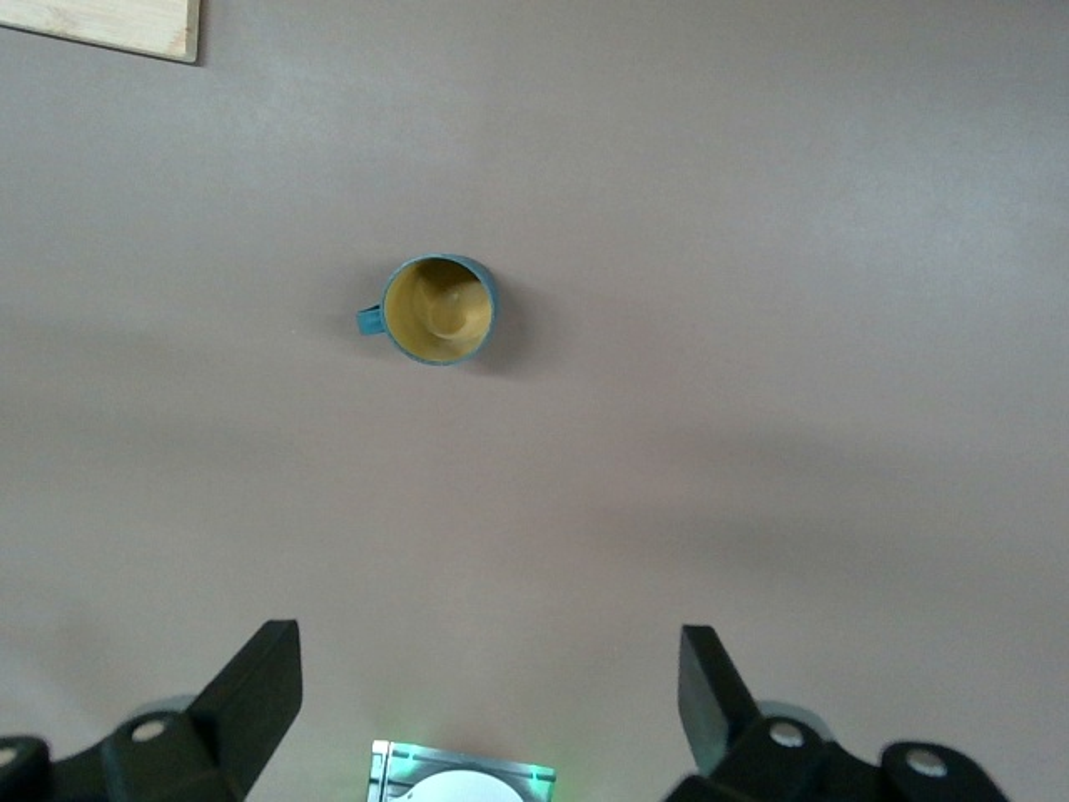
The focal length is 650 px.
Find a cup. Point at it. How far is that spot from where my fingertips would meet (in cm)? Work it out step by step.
Where the fingertips would meet: at (496, 639), depth ≈ 16.4 cm
Cup: at (436, 309), depth ≈ 56.5 cm
Ahead = object depth - fingertip depth = 56.5 - 16.4 = 40.1 cm
Right of the fingertips ≈ -7.8 cm
Down from the fingertips ≈ -14.2 cm
Distance = √(ahead² + right² + down²) = √(40.1² + (-7.8)² + (-14.2)²) = 43.2 cm
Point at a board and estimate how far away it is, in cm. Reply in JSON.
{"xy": [139, 25], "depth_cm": 50.7}
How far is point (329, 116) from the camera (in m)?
0.527
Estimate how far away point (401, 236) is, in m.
0.550
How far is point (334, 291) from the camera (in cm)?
56.3
